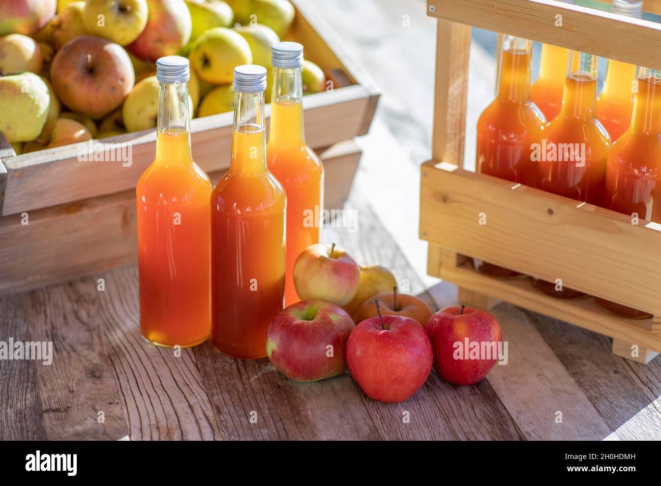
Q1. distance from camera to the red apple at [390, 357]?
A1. roughly 118 cm

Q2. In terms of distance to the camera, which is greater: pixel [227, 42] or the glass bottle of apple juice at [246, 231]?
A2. pixel [227, 42]

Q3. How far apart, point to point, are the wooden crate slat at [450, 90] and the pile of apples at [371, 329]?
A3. roughly 27 cm

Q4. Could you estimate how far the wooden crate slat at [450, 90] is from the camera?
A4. roughly 130 cm

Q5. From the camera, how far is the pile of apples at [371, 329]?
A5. roughly 119 cm

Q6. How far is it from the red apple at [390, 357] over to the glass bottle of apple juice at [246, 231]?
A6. roughly 18 cm

